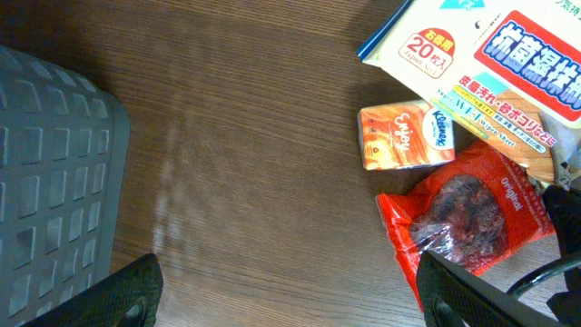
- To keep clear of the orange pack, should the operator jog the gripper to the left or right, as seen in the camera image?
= left
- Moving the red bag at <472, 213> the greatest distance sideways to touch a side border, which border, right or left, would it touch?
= left
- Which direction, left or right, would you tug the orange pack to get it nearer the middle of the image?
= left
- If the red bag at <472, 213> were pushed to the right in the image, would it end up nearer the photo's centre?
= no
